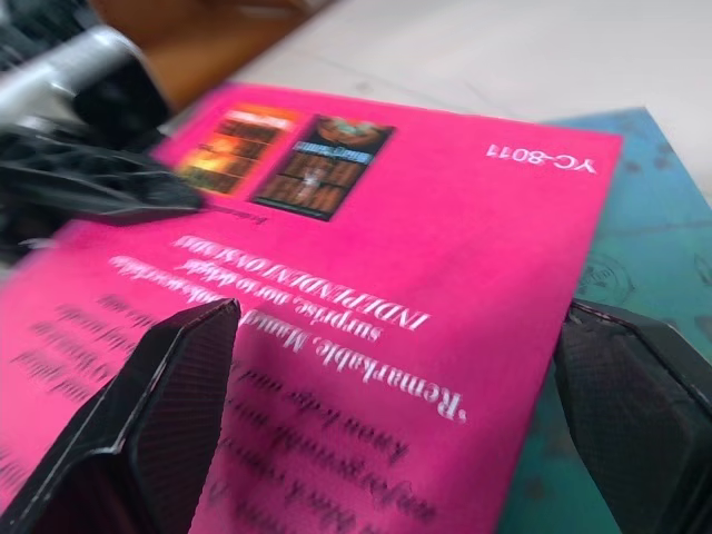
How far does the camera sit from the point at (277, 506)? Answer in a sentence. The point at (277, 506) sits about 0.082 metres away.
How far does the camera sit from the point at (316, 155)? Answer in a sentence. The point at (316, 155) sits about 0.150 metres away.
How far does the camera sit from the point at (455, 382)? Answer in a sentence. The point at (455, 382) sits about 0.089 metres away.
